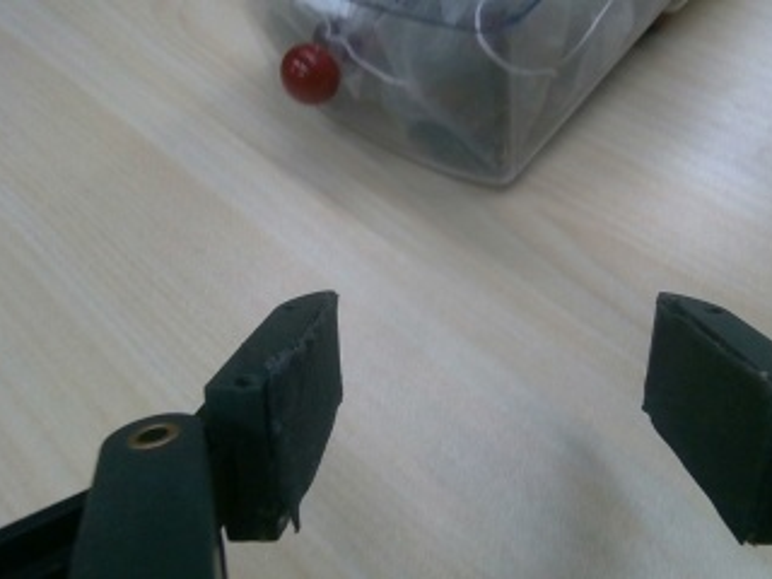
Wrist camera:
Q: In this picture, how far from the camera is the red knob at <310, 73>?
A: 15 cm
